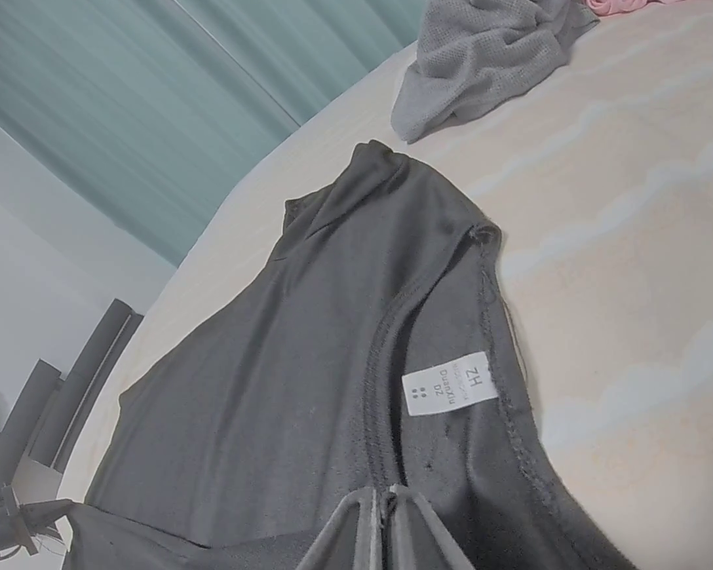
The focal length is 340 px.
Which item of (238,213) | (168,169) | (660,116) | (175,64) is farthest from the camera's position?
(168,169)

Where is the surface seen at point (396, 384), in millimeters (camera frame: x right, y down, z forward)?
(18, 44, 145)

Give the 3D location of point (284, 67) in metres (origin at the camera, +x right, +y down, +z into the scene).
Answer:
(-0.335, -0.994, 1.407)

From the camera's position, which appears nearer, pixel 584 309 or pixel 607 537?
pixel 607 537

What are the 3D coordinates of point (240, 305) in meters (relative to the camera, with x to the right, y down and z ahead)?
(-0.123, 0.021, 0.353)

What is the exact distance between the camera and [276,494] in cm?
14.5

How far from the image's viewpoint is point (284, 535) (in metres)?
0.125

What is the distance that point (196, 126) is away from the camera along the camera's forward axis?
1685 millimetres

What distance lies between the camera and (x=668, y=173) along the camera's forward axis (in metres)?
0.114

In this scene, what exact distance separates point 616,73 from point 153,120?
2.142m

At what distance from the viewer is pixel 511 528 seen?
7.6cm

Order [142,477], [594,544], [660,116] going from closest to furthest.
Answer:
1. [594,544]
2. [660,116]
3. [142,477]

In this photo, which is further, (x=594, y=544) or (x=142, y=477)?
(x=142, y=477)

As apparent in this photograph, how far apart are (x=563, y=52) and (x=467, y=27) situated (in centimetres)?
9.1

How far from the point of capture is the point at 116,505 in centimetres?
26.7

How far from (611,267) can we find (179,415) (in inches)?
13.99

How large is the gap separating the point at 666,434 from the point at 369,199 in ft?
0.838

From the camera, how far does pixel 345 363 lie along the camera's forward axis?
0.178 meters

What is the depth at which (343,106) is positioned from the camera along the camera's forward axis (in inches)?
32.87

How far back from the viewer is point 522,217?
16.4cm

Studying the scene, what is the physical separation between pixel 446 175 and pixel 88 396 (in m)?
2.433

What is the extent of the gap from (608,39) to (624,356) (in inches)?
12.03

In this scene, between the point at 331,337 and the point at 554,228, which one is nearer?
the point at 554,228
